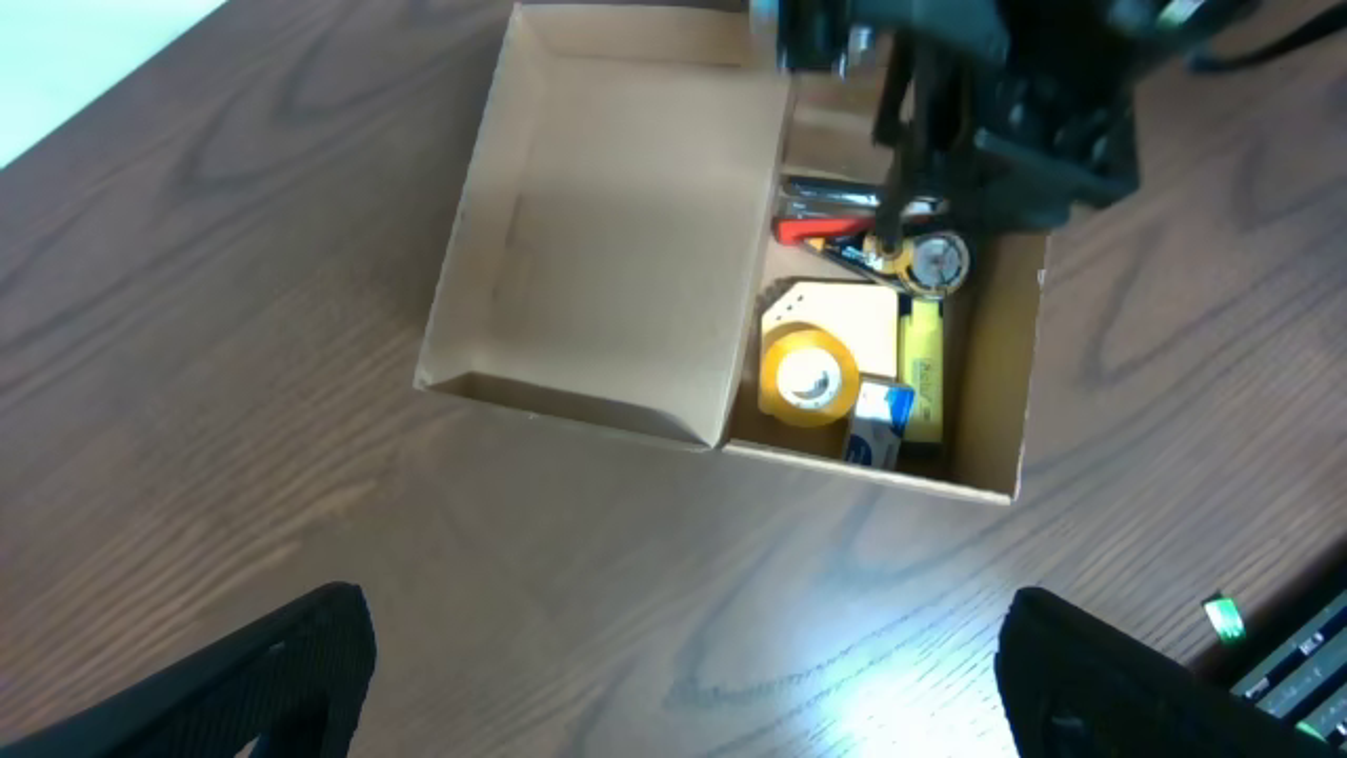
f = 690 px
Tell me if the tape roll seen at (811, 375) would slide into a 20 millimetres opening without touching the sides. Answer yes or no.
no
